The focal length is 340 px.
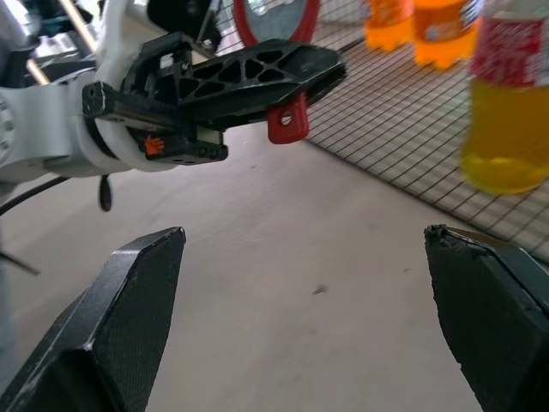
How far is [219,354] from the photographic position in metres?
0.20

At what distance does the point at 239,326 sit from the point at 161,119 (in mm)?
134

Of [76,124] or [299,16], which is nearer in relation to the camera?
[299,16]

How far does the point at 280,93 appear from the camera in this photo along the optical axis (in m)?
0.14

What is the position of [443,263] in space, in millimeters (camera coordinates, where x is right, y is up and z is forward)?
(46, -15, 90)

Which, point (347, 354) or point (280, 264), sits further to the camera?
point (280, 264)

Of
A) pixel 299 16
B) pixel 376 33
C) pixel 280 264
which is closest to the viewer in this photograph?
pixel 299 16

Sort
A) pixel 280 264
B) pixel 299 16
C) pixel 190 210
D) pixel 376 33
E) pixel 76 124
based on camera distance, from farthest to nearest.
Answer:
pixel 376 33 > pixel 190 210 > pixel 280 264 > pixel 76 124 > pixel 299 16

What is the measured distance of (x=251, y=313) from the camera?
0.22 meters

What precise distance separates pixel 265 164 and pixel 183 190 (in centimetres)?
8.5

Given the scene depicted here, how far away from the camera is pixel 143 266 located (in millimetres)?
75

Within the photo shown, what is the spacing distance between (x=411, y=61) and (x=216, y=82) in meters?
0.35

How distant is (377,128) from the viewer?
323mm

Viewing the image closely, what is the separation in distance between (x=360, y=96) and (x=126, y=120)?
0.30m

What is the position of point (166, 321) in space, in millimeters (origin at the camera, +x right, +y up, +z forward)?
(-26, -29, 85)

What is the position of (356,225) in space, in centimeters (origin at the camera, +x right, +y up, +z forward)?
(6.3, -1.4, 24.6)

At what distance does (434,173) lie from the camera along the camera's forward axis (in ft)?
0.86

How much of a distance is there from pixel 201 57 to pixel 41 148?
0.355ft

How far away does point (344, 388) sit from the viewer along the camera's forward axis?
0.17 meters

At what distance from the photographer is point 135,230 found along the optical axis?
12.16 inches

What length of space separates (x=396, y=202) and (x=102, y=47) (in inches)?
8.27

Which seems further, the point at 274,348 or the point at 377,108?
the point at 377,108

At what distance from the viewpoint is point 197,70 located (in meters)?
0.15
